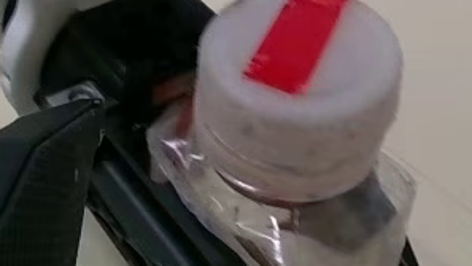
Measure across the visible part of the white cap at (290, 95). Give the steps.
Real size: about 3.7 cm
Edge pixels: (198, 84), (395, 109)
Size in the image = sqrt((395 - 198)^2 + (109 - 84)^2) = 199 px
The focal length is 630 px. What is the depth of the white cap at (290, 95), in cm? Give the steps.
Depth = focal length * real size / size in the image = 630 * 3.7 / 199 = 11.7 cm
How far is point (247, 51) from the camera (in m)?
0.117
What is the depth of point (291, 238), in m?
0.121
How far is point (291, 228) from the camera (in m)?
0.121
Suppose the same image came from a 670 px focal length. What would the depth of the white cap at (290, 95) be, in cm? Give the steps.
Depth = focal length * real size / size in the image = 670 * 3.7 / 199 = 12.5 cm
